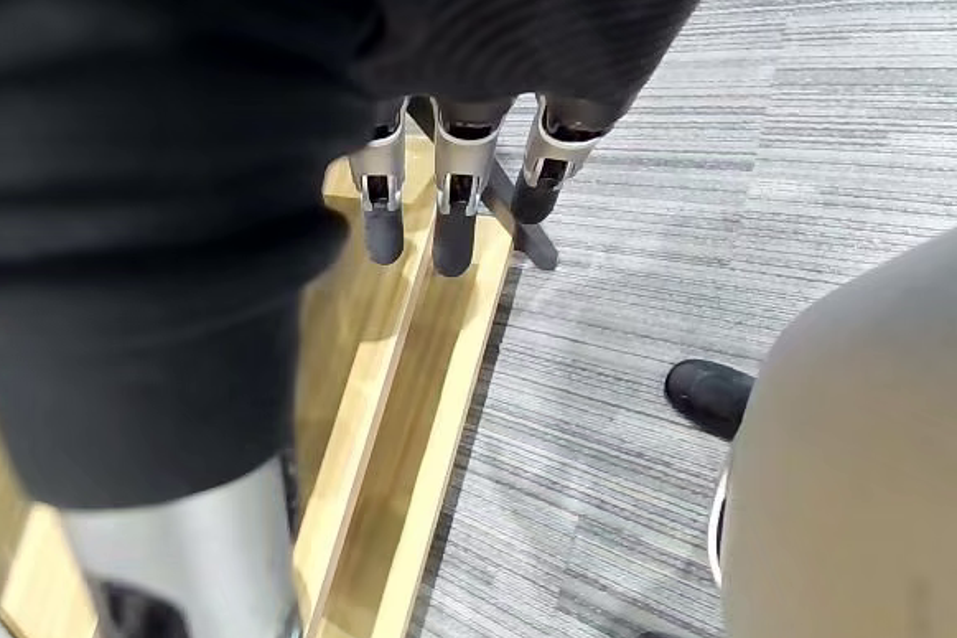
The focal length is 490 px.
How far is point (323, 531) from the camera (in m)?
0.344
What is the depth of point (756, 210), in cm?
50.8
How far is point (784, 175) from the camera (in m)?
0.504
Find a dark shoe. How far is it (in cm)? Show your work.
Pixel: (710, 391)
Endpoints: (696, 424), (716, 363)
Apparent size = √((716 − 696)² + (424 − 363)²) = 64 px
Real size ≈ 6.3 cm
Distance from the camera = focal length × real size / apparent size = 490 × 6.3 / 64 = 48.2 cm
